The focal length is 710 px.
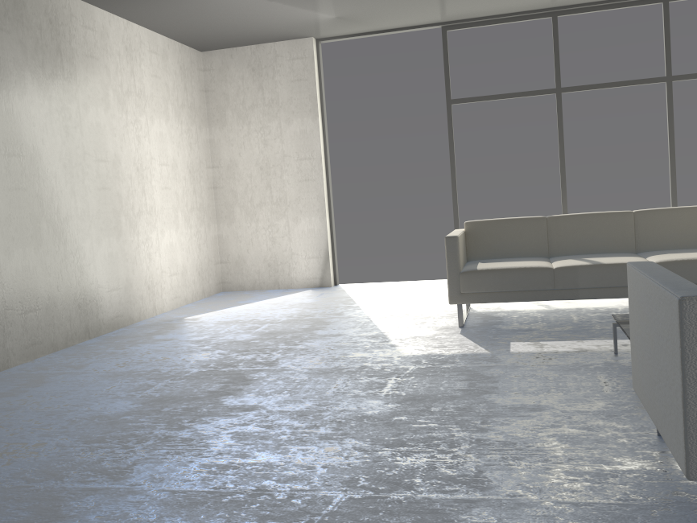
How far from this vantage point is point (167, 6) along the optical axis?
5598 mm

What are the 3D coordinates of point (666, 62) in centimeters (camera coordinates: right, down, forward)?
(288, -181, 649)

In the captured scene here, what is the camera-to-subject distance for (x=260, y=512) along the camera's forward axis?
81.0 inches

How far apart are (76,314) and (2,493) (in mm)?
2826

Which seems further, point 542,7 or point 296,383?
point 542,7

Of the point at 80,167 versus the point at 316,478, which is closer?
the point at 316,478

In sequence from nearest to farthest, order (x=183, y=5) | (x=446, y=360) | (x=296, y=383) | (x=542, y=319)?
1. (x=296, y=383)
2. (x=446, y=360)
3. (x=542, y=319)
4. (x=183, y=5)

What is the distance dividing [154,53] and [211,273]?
2228mm

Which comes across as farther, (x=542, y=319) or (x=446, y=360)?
(x=542, y=319)

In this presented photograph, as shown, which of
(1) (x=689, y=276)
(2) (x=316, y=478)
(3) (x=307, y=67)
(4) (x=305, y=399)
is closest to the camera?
(2) (x=316, y=478)

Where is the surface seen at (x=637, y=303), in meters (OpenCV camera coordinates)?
(0.90, 0.13, 2.24)

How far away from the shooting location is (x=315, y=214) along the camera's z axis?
7204 millimetres

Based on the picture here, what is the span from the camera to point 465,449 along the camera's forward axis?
2444mm

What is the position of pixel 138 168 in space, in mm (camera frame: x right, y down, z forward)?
(-1763, -782, 5958)

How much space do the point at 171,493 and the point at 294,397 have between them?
3.45 feet

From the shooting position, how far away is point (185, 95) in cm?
689

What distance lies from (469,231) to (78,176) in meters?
2.85

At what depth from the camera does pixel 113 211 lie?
5.54 metres

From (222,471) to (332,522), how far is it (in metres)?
0.58

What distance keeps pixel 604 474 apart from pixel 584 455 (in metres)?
0.16

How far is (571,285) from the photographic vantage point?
174 inches

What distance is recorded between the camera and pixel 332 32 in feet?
22.7

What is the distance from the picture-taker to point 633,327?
2.37 meters
